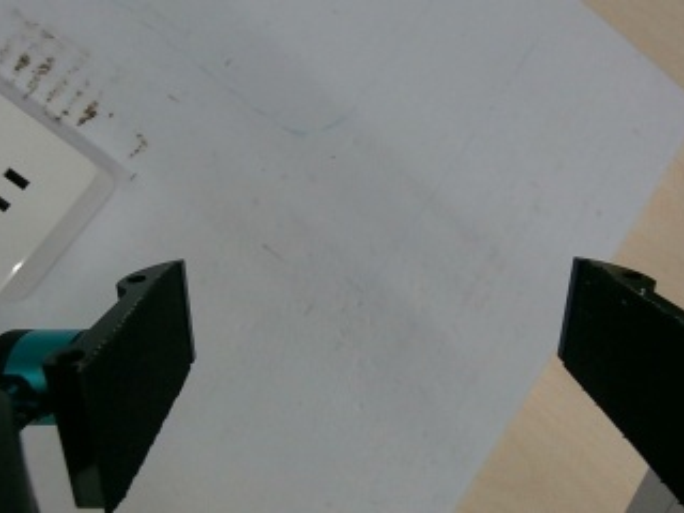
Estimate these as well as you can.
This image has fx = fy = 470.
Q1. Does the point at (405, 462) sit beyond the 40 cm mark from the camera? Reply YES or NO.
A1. NO

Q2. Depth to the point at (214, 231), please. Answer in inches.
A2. 10.5 in

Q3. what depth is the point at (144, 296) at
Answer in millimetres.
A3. 80 mm

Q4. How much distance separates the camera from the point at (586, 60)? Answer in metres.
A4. 0.319 m

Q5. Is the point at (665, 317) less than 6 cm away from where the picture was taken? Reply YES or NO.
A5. NO

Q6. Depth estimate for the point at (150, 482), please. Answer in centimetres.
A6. 25.1 cm

